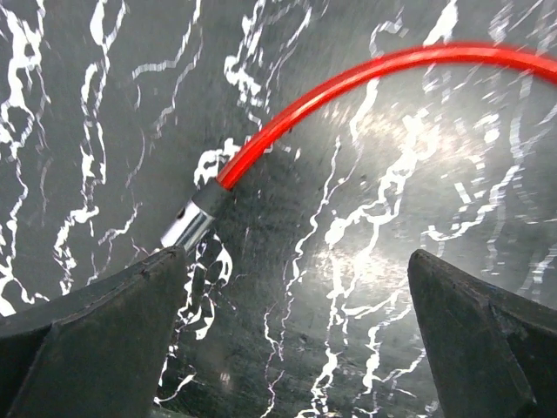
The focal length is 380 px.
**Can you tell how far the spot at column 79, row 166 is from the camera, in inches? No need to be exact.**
11 in

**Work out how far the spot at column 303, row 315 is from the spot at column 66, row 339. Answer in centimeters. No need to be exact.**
23 cm

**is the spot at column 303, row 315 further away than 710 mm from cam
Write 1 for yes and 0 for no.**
0

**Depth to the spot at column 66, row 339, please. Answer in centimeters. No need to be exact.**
8 cm

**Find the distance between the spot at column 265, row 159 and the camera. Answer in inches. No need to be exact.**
11 in

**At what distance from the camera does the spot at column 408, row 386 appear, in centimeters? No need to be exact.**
29 cm

